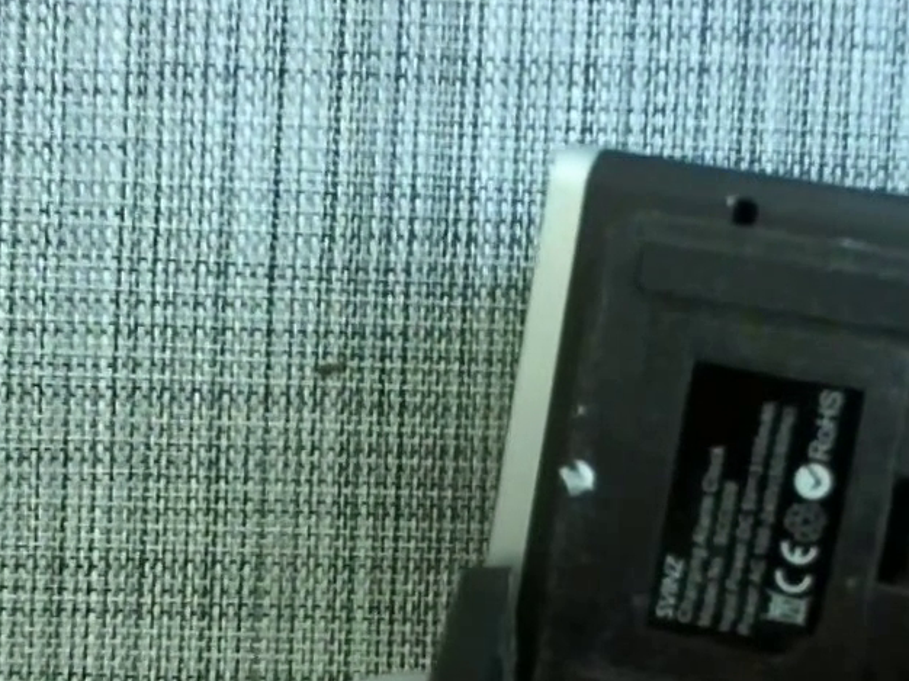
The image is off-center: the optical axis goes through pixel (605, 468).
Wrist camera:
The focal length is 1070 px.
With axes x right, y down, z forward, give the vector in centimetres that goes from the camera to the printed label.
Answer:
(2.4, -0.7, 15.2)
